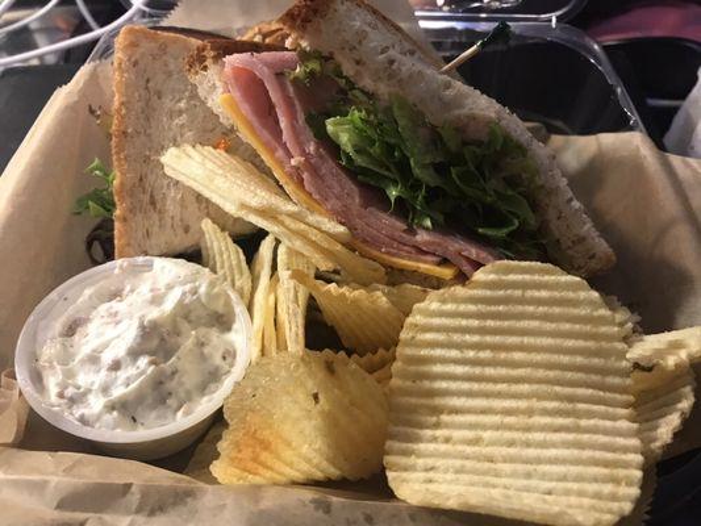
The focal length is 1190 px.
Say the depth of the sandwich @ <157, 129>. I need it in mm. Number only.

459

What depth would a depth sensor at the camera report for the sliced ham @ <325, 170>? I need it in mm. Number only.

413

The white plastic dip cup @ <101, 435> — depth? I need it in mm. Number only.

376

Compute the depth of the yellow cheese slice @ <314, 204> in camera coordinates. I need it in mm. Number only.

416

Depth of the spot at pixel <578, 237> from the viewer? I need it in mm. Number only.

428

Is the spot at pixel <472, 343> more distant from the camera than 200 mm?

Yes

